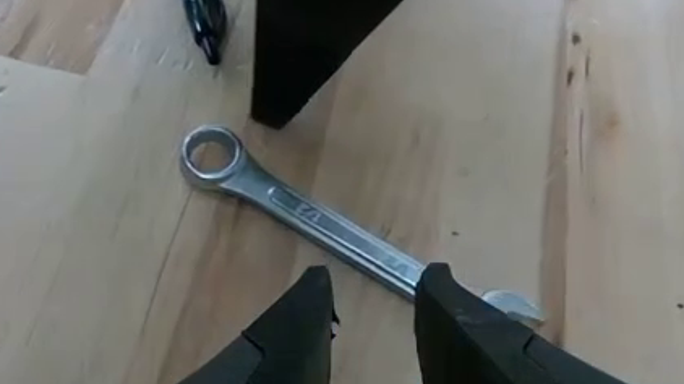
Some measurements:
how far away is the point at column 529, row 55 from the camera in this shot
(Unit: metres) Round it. Around 0.21 m.
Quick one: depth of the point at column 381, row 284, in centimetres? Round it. Roughly 16 cm.
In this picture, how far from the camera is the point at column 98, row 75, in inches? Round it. I'd estimate 7 in.
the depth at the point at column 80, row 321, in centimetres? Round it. It's about 15 cm away.
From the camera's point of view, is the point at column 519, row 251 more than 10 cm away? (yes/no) Yes
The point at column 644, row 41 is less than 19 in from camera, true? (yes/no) Yes
